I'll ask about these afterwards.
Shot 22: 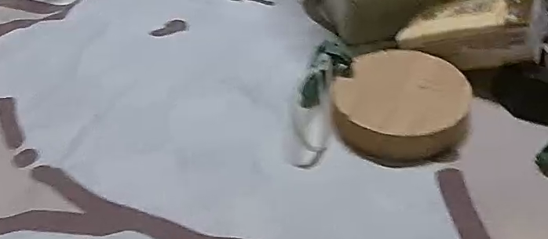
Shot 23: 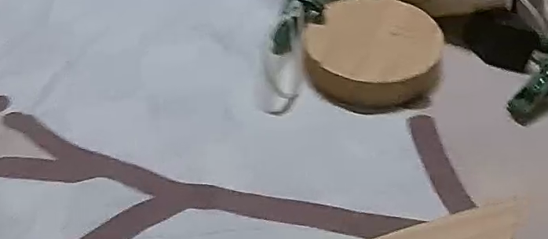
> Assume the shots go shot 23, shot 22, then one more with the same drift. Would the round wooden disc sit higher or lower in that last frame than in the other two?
Lower.
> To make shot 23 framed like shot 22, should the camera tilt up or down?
Up.
